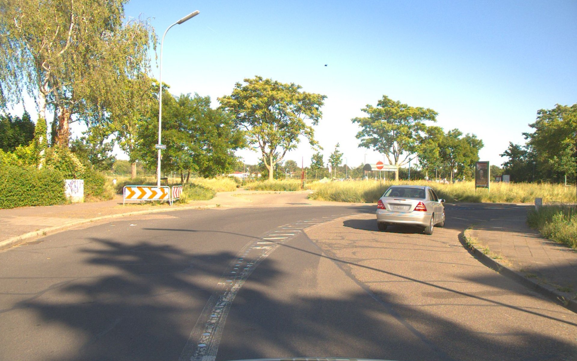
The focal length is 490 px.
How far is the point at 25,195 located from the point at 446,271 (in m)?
18.1

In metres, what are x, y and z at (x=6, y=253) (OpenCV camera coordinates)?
(-5.95, 1.51, 10.07)

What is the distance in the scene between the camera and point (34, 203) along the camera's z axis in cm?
2055

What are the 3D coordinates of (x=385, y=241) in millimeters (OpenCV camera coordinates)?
(2366, 1567, 12428)

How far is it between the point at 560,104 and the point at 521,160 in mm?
10955

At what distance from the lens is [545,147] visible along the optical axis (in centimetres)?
5870

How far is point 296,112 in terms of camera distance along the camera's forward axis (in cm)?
5799

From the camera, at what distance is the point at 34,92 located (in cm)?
2723

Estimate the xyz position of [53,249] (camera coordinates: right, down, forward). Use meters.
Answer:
(-5.14, 1.48, 10.42)

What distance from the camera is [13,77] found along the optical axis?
26.6m

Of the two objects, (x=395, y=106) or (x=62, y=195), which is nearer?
(x=62, y=195)

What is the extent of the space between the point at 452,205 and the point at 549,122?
1465 inches

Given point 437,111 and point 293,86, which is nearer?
point 293,86

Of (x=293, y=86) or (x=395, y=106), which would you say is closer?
(x=293, y=86)

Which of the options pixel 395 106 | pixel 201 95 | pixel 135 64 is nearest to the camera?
pixel 135 64

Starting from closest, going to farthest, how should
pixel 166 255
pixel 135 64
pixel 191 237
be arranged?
pixel 166 255 → pixel 191 237 → pixel 135 64

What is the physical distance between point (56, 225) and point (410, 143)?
5972 centimetres

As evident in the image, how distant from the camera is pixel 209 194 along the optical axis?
31.3m

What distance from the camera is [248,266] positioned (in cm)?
846

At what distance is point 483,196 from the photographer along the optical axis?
36.3 metres

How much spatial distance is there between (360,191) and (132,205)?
16780 mm

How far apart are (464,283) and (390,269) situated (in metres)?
1.35

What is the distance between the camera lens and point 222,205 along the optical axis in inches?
1013
